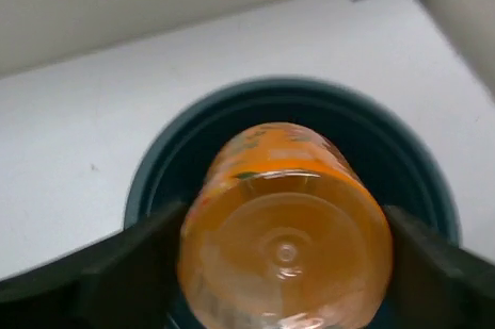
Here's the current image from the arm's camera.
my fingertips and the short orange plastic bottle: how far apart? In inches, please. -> 1.1 inches.
